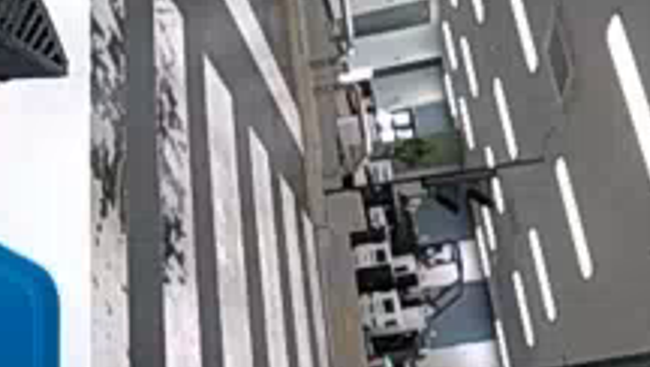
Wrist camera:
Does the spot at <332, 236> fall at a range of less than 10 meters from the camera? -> yes
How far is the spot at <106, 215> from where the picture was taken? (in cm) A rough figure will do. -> 234 centimeters.
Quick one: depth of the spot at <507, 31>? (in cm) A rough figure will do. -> That's 765 centimeters.
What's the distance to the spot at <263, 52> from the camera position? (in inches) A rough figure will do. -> Maybe 240 inches.
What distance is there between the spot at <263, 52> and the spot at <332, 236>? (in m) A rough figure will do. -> I'd say 2.48 meters.
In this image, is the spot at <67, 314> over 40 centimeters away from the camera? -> yes
